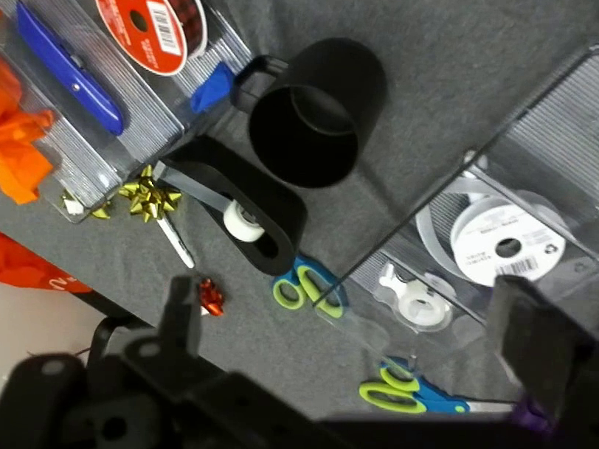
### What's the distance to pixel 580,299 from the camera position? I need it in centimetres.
approx. 48.5 cm

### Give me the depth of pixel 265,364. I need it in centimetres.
approx. 73.4 cm

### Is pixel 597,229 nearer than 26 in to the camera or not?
yep

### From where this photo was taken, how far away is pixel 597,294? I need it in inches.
approx. 18.7 in

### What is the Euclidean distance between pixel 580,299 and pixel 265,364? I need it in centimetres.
approx. 40.0 cm

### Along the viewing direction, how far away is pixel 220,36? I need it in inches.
approx. 18.4 in

